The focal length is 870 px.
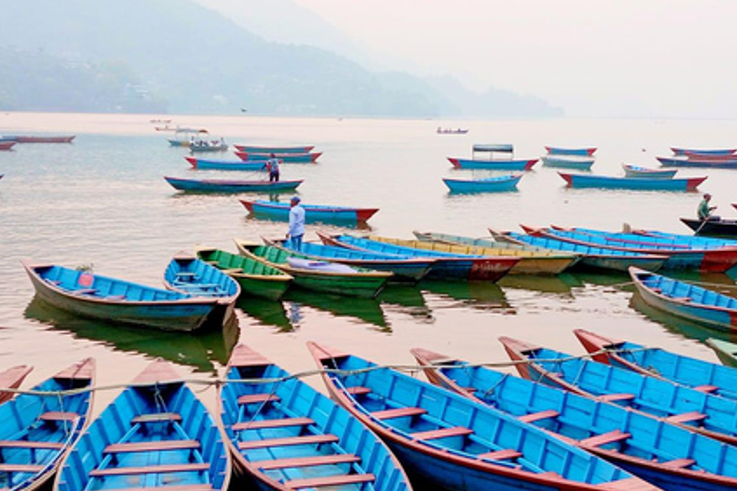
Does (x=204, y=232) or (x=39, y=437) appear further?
(x=204, y=232)

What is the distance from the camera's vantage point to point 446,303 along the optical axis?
27199 mm

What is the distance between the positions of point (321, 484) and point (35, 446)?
15.4 feet

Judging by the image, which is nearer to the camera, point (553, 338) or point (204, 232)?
point (553, 338)

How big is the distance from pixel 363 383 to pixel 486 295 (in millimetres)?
13164

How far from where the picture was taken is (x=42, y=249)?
37.6m

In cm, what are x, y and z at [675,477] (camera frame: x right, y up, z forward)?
(418, -318, 1153)

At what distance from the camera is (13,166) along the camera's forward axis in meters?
79.1

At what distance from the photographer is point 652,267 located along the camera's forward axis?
3017 cm

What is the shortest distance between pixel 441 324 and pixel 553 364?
7.79 meters

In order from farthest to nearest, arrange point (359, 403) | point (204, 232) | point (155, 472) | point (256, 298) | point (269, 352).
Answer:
point (204, 232) > point (256, 298) > point (269, 352) > point (359, 403) > point (155, 472)

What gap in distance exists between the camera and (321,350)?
55.1ft

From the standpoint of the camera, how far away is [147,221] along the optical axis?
47053 mm

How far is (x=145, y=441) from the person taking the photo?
46.3 feet

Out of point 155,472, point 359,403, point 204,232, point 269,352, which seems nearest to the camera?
point 155,472

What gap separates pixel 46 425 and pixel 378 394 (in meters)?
5.57

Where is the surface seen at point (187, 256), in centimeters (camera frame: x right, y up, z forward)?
(-556, -37, 2744)

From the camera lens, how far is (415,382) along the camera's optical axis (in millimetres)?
15181

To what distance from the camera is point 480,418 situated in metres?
13.8

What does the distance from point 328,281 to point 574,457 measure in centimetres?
1536

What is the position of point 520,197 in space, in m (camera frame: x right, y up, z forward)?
(11.18, 3.50, 63.42)

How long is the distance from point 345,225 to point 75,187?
28365 millimetres

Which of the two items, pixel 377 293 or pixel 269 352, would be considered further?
pixel 377 293
